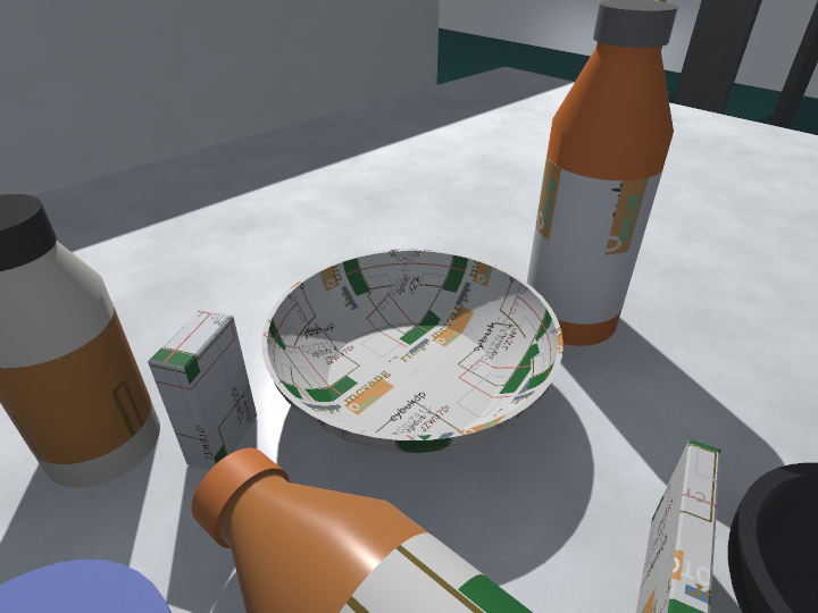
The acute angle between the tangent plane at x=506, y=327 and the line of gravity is 44 deg.
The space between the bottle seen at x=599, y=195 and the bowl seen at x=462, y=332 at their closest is 13 mm.
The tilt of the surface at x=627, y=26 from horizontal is 90 deg.
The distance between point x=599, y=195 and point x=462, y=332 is 97 mm.
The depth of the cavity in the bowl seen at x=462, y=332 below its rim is 31 mm.
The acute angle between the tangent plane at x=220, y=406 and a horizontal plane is 90 deg.
